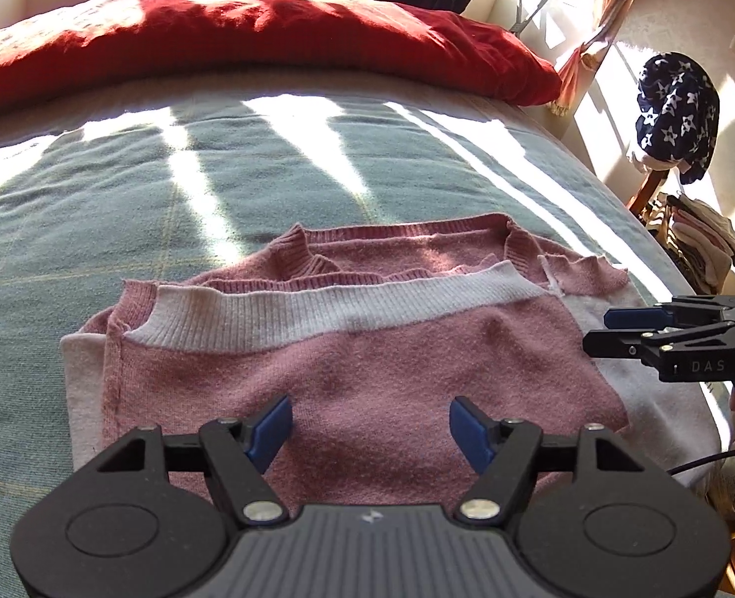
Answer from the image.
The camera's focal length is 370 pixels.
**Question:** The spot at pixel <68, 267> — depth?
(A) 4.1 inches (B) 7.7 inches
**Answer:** (B)

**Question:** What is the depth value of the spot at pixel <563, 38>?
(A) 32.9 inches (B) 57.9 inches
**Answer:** (B)

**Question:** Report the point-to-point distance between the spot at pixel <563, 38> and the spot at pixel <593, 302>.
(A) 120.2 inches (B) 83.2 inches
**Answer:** (B)

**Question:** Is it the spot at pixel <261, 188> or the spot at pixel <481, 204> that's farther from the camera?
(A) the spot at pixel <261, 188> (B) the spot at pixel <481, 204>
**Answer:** (B)

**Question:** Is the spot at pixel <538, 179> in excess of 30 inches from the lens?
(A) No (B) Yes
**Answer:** (A)

